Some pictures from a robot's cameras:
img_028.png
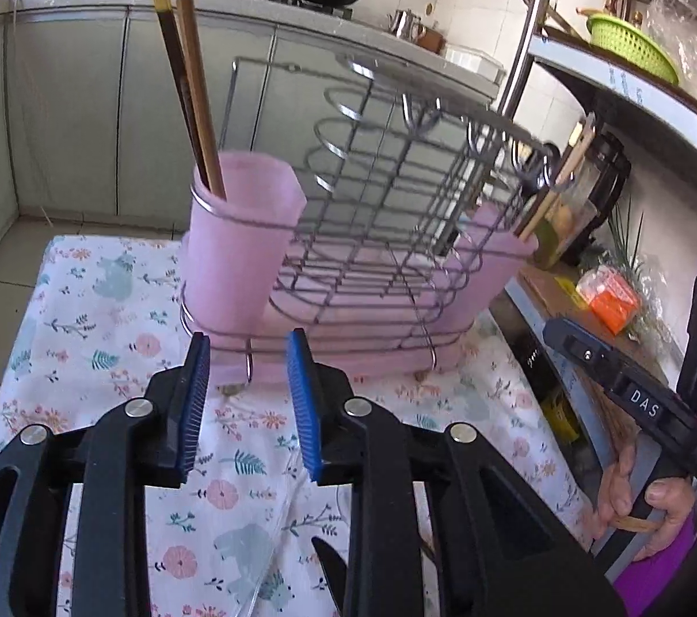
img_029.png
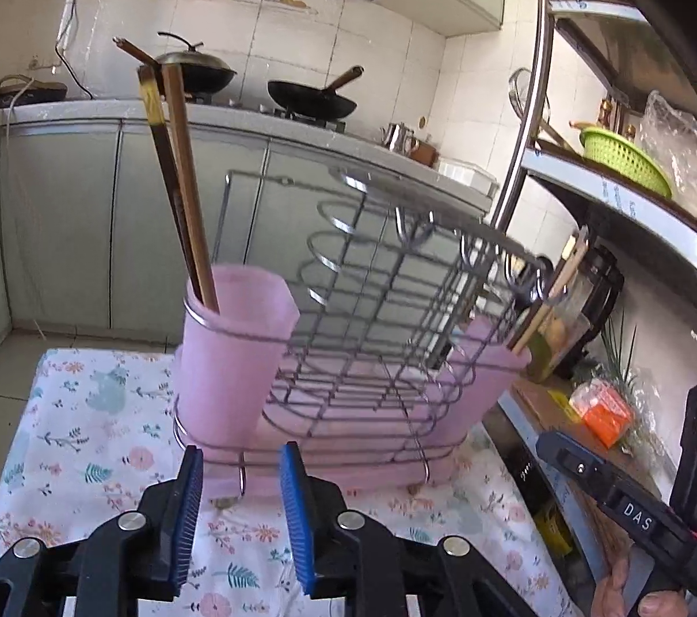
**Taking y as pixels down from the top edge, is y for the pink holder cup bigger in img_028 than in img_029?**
no

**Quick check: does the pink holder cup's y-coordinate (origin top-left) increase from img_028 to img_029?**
yes

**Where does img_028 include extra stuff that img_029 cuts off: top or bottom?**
bottom

